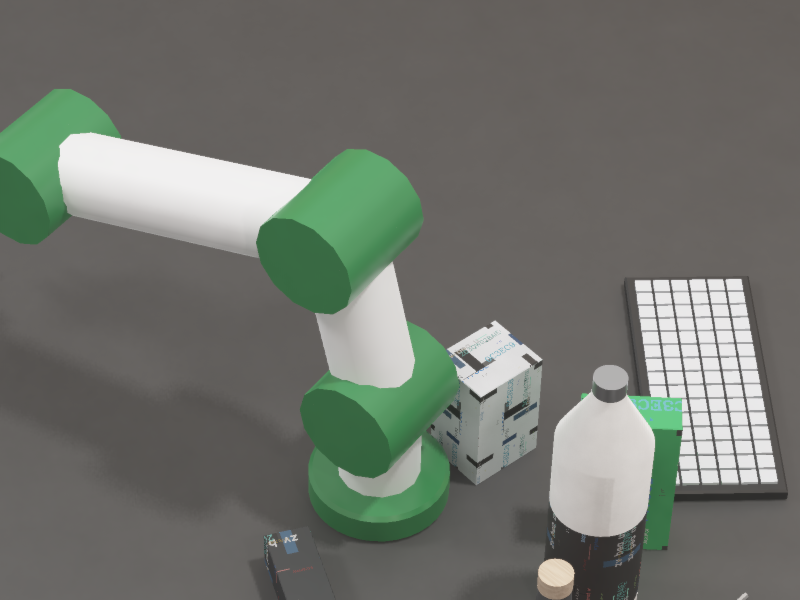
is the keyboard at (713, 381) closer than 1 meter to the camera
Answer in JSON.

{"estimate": false}

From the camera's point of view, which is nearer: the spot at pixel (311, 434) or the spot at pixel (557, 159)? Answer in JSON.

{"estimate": "spot at pixel (311, 434)"}

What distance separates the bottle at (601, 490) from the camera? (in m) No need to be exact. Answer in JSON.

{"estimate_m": 2.3}

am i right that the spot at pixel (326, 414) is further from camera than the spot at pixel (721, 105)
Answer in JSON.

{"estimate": false}

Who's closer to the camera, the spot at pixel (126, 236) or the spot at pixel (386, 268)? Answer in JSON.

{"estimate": "spot at pixel (386, 268)"}

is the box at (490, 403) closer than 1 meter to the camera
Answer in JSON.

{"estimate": false}

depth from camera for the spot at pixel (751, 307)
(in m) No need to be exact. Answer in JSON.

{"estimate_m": 2.8}

